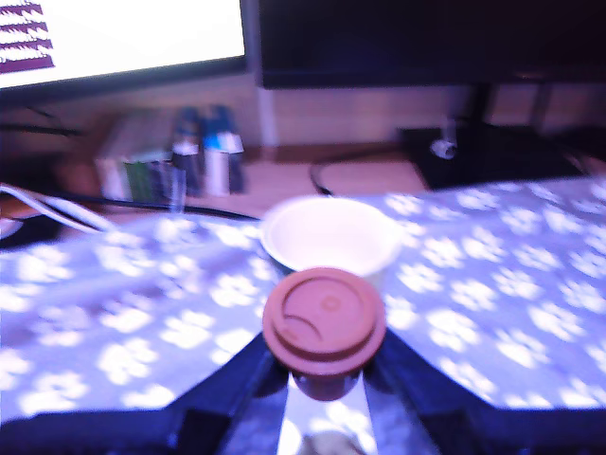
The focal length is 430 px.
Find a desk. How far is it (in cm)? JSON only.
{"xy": [491, 314], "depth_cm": 31.1}
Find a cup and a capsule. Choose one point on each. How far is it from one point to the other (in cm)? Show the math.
Cup: pixel (329, 233), depth ~ 30.4 cm
Capsule: pixel (323, 326), depth ~ 10.0 cm
Offset in the image plane ~ 2.4 cm
Depth offset = 30.4 - 10.0 = 20.4 cm
Total distance = sqrt(offset in the image plane**2 + depth offset**2) = sqrt(2.4**2 + 20.4**2) = 20.5 cm
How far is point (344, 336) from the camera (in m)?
0.096
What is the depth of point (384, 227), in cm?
27.0
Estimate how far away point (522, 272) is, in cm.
35.1
